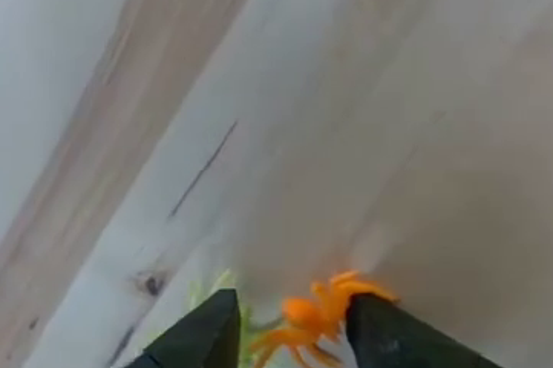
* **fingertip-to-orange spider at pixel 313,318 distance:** 1 cm
